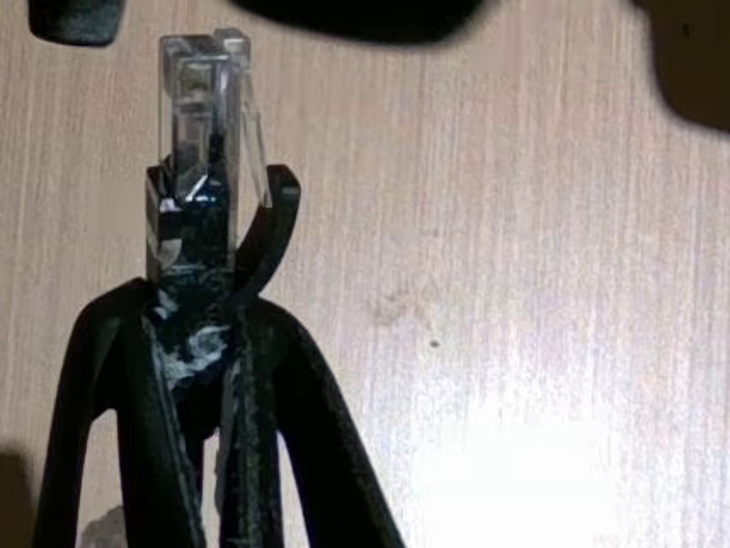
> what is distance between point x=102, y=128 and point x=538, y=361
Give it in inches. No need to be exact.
Just about 7 in.
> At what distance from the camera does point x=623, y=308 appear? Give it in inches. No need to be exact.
That's 16 in.
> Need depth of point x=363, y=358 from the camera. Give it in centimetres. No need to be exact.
It's 40 cm away.
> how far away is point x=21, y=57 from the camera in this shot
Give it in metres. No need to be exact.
Looks like 0.40 m.
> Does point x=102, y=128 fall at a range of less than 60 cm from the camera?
Yes
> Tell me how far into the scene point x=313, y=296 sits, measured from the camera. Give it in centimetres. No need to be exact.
40 cm from the camera.
